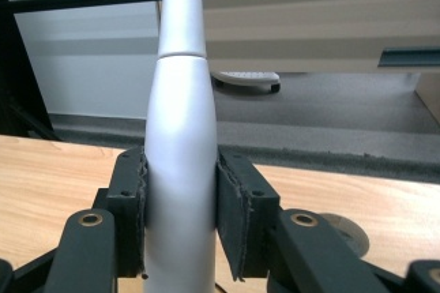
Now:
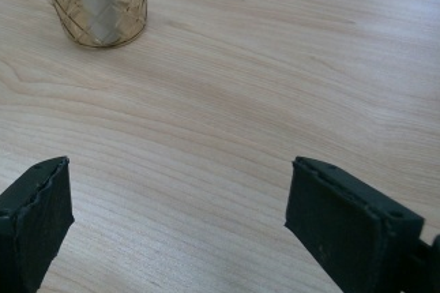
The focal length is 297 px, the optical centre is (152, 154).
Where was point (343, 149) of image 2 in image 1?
out of view
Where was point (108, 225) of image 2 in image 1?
out of view
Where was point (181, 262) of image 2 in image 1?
out of view
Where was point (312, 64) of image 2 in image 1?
out of view
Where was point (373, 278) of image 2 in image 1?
on the gripper
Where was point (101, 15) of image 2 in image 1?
out of view
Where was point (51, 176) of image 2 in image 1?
on the gripper
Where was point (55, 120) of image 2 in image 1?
out of view
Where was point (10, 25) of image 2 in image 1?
out of view
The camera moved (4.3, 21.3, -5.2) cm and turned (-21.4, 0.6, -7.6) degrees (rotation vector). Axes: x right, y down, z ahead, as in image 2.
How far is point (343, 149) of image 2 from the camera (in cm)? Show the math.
Match in image 1: out of view, so can't triangulate
Depth by eye ≈ 17.7 cm
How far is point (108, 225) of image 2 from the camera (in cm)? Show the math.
Match in image 1: out of view, so can't triangulate
Depth by eye ≈ 15.7 cm
